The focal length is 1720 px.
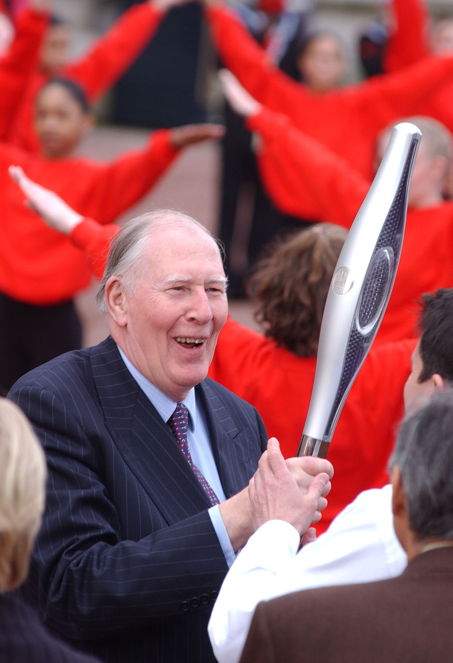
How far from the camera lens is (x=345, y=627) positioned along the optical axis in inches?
96.0

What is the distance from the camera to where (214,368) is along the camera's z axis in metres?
5.34

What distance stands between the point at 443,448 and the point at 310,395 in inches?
97.0

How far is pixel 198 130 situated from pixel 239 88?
1143mm

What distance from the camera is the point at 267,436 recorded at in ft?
14.5

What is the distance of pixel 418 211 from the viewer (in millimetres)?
7125

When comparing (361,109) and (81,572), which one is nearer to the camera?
(81,572)

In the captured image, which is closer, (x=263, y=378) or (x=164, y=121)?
(x=263, y=378)

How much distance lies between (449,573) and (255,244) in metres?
10.5

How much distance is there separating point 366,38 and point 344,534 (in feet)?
35.7

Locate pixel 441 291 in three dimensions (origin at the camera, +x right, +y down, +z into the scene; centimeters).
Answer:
(50, -9, 404)

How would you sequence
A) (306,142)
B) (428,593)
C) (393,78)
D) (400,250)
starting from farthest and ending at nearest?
(393,78), (306,142), (400,250), (428,593)

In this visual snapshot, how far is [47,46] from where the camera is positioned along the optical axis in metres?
11.2

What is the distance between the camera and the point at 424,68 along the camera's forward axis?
1023cm

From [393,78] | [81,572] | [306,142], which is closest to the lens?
[81,572]

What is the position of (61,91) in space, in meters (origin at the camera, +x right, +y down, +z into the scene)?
(-0.80, -1.16, 8.35)

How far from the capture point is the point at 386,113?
1045 centimetres

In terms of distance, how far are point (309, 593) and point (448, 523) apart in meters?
0.23

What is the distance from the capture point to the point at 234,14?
11547 millimetres

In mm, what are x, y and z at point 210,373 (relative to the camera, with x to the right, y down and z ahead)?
(-49, 132, 5391)

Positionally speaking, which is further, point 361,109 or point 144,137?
point 144,137

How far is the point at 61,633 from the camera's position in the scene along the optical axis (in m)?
3.34

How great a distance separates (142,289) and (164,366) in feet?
0.58
